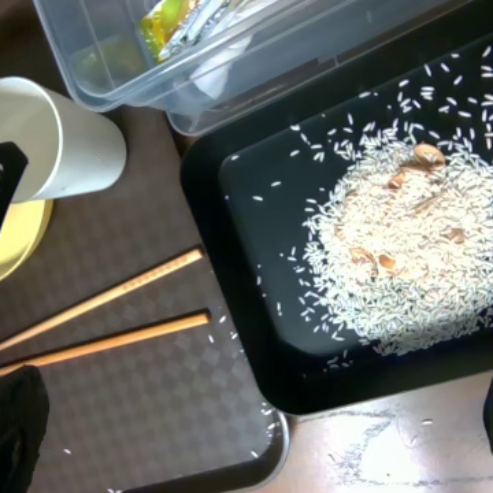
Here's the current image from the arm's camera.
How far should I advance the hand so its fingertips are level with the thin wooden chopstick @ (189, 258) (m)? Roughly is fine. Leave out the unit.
0.22
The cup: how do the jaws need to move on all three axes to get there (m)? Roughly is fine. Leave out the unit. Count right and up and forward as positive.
(-0.11, +0.02, +0.19)
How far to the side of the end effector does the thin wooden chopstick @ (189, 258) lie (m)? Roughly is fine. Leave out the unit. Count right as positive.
-0.05
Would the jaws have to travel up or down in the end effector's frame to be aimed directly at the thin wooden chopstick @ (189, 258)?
down
